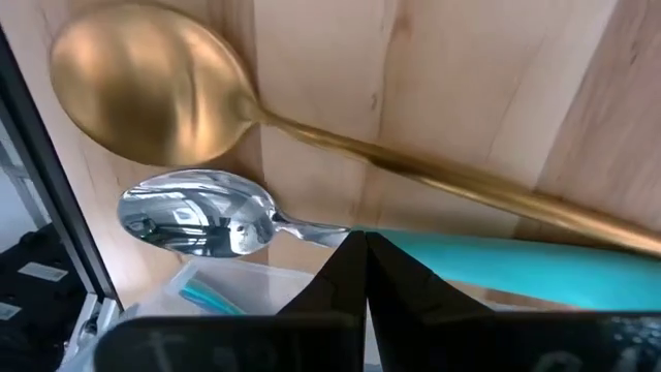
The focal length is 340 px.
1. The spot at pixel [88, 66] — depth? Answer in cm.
Roughly 8.7 centimetres
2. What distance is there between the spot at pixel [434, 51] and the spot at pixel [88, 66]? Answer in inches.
Roughly 3.6 inches
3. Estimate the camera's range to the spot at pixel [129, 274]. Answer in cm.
Roughly 17.7 centimetres
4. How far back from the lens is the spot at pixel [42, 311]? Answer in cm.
Roughly 29.2 centimetres
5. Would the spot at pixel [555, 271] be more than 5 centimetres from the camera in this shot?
Yes
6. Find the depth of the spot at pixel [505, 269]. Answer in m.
Roughly 0.105 metres
